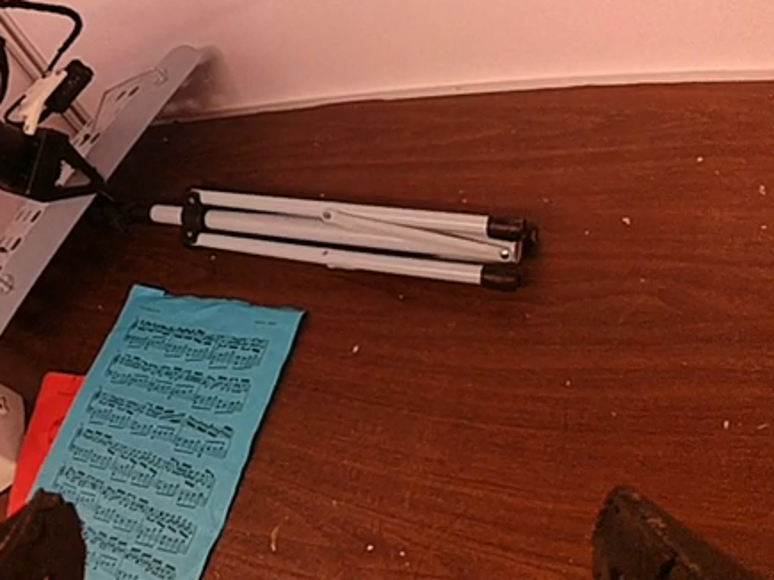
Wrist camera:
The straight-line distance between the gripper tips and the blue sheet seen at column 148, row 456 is 0.409 metres.
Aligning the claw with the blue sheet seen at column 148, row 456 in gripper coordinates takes 0.146 metres left and 0.274 metres down.
